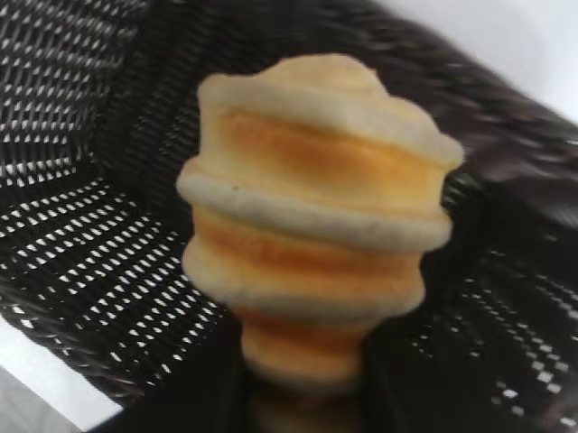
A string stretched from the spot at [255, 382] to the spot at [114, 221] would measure 0.220 meters.
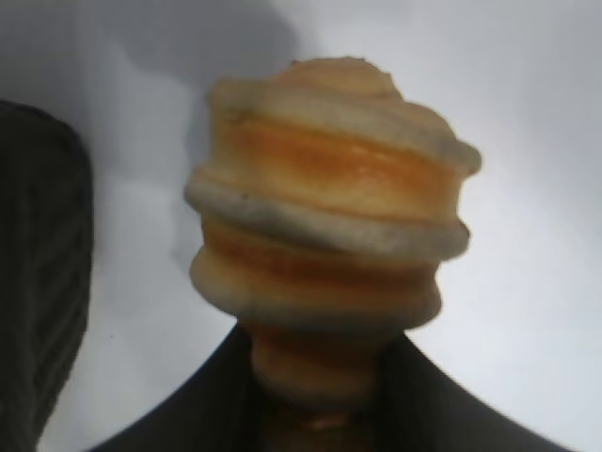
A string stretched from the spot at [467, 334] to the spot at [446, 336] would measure 0.010 meters.
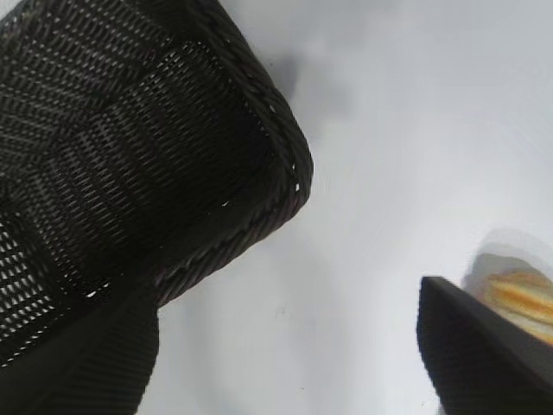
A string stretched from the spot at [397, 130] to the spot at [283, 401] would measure 0.215 meters.
